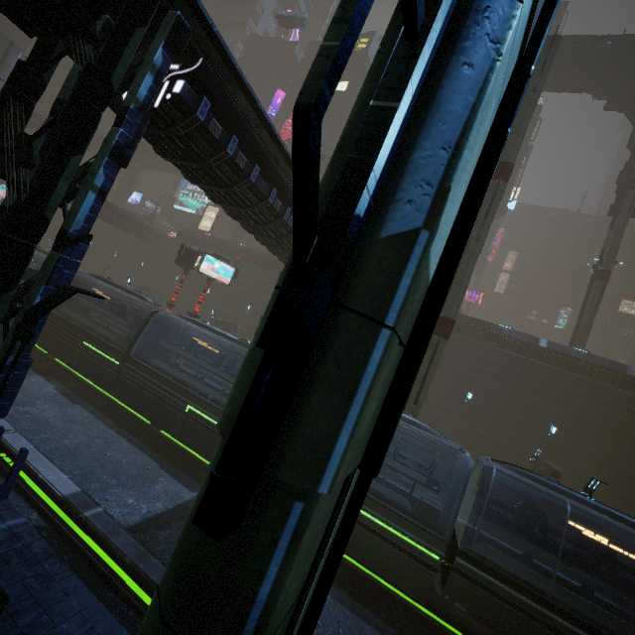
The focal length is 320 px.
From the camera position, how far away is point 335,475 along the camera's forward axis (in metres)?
1.58

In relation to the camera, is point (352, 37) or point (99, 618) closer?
point (352, 37)

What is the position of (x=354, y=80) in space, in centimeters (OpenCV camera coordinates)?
(598, -3803, 5103)

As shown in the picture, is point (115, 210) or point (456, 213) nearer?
point (456, 213)

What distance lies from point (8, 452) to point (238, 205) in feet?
36.6

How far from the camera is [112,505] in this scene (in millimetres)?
10461

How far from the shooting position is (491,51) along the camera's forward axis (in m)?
1.76

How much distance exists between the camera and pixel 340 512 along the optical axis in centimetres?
267

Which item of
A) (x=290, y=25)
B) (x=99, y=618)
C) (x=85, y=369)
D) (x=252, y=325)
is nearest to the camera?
(x=99, y=618)

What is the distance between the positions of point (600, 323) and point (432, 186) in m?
93.9

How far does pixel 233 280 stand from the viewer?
122 ft

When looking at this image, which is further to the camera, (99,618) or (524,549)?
(524,549)

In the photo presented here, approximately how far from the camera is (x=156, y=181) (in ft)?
224

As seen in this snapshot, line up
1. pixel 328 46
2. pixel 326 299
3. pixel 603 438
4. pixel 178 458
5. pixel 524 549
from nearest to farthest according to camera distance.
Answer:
pixel 328 46, pixel 326 299, pixel 524 549, pixel 178 458, pixel 603 438

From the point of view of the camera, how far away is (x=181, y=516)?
11266 millimetres

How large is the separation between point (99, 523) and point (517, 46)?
12.3 m

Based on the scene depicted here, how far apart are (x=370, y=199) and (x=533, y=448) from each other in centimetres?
3023

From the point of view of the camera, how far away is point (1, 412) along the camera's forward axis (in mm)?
6633

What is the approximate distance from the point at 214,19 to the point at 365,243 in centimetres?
10215

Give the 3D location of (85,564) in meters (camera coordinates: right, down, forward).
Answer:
(-5.92, 6.30, 8.11)

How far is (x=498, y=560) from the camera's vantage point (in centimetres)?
973

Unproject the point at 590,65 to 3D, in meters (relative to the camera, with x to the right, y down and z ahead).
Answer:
(26.33, -24.22, 30.58)

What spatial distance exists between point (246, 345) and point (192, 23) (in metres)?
11.7
